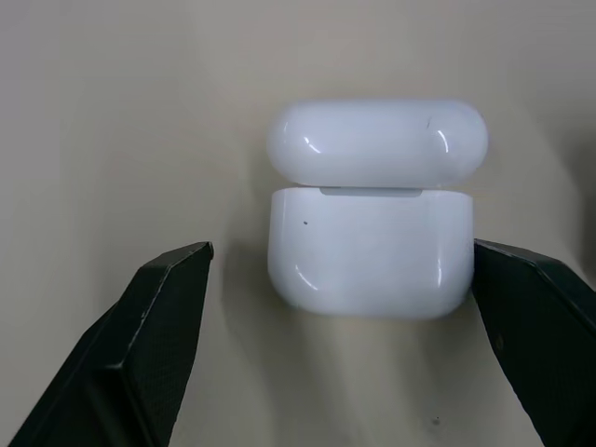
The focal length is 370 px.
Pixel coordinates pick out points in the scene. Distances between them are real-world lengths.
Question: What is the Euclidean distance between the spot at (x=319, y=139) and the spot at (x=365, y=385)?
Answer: The distance is about 2.6 in.

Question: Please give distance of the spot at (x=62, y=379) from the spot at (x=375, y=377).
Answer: The distance is about 3.0 in.

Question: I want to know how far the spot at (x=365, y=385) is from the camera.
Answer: Maybe 4.0 in.

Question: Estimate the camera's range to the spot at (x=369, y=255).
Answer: Around 3.5 in.

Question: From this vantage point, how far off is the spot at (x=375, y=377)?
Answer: The spot at (x=375, y=377) sits about 4.0 in away.

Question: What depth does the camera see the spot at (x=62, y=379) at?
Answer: About 2.2 in.

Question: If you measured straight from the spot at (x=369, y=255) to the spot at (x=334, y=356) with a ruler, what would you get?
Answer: Somewhere around 1.3 in.

